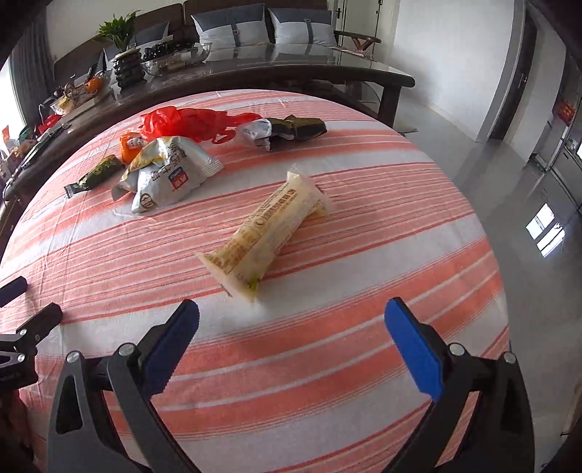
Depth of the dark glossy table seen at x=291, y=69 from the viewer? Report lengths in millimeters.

396mm or so.

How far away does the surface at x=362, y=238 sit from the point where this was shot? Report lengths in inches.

About 6.1in.

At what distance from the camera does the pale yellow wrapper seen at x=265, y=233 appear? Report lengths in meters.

0.125m, roughly.

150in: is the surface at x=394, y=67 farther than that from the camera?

no

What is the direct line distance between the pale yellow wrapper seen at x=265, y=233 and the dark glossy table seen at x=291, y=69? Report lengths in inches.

My estimate is 18.4in.

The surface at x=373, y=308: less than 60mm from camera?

no

